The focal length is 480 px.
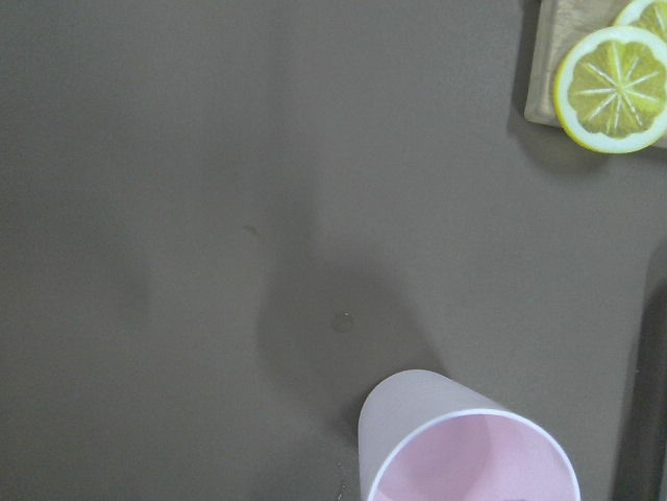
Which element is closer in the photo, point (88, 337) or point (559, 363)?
point (88, 337)

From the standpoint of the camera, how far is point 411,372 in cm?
23.9

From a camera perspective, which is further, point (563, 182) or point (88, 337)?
point (563, 182)

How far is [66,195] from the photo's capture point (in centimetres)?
22.3

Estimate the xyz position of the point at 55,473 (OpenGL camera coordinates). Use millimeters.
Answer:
(-132, -104, -228)

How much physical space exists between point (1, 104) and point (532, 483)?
0.282 m

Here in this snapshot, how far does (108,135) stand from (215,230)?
65 millimetres

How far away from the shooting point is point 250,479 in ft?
0.783

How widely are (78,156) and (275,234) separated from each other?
0.097 meters

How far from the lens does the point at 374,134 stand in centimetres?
23.7

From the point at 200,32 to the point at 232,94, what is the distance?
0.103 ft

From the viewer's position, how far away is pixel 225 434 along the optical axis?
0.236m

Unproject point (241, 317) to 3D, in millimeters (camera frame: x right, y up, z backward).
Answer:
(-45, -31, -234)

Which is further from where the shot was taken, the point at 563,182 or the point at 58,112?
the point at 563,182

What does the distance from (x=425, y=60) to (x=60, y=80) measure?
171 mm

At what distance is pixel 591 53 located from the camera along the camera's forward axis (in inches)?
8.80

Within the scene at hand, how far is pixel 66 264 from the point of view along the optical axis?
0.736ft

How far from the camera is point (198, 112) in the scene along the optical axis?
0.227 metres

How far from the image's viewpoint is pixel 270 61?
0.230 m

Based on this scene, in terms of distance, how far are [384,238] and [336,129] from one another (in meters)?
0.058

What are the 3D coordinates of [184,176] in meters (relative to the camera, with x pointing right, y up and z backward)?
(-0.070, 0.036, -0.228)
